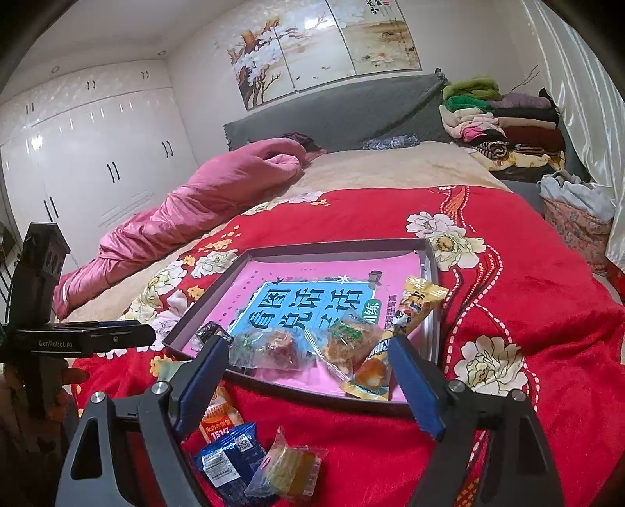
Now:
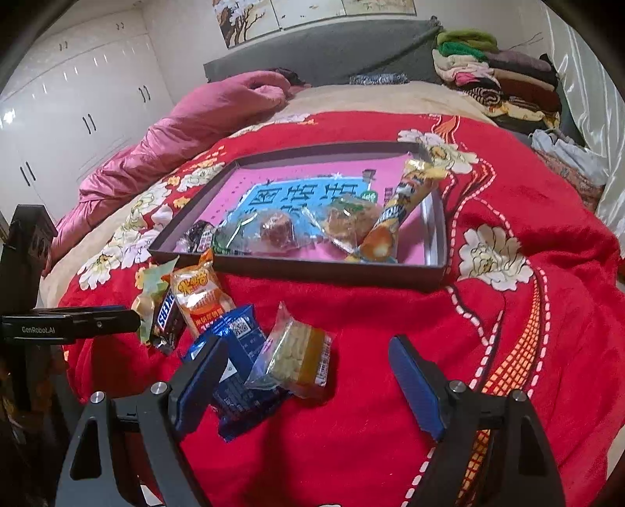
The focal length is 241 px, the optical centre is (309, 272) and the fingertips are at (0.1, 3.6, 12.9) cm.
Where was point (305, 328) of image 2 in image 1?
[297, 453]
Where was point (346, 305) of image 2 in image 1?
[338, 430]
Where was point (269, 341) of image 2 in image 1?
[268, 458]
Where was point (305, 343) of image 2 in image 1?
[296, 466]
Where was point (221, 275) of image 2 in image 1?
[229, 387]
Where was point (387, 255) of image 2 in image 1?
[379, 385]
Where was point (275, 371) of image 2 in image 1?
[270, 485]
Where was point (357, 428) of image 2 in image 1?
out of view
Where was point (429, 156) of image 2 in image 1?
[435, 253]
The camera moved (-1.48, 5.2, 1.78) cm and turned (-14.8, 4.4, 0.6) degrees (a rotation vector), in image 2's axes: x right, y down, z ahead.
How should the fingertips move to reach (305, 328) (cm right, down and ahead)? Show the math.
In image 1: (297, 453)
Lens distortion: too large to triangulate
Depth by eye ≈ 13.2 cm
Right of the camera = (x - centre x) * depth / focal length = (305 - 309) * 13.2 / 241 = -0.2 cm
Down from the camera = (y - centre y) * depth / focal length = (328 - 272) * 13.2 / 241 = 3.1 cm
Offset = (right, down, depth) - fingertips = (-0.2, 3.1, 13.2) - (0.1, 3.6, 12.9) = (-0.3, -0.5, 0.3) cm
Would the fingertips close on that exact spot? yes
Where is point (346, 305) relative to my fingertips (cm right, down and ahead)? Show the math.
In image 1: (338, 430)
Lens distortion: too large to triangulate
Depth by eye ≈ 15.9 cm
Right of the camera = (x - centre x) * depth / focal length = (346 - 309) * 15.9 / 241 = 2.4 cm
Down from the camera = (y - centre y) * depth / focal length = (305 - 272) * 15.9 / 241 = 2.2 cm
Offset = (right, down, depth) - fingertips = (2.4, 2.2, 15.9) - (0.1, 3.6, 12.9) = (2.3, -1.4, 3.0) cm
Would the fingertips close on that exact spot? no
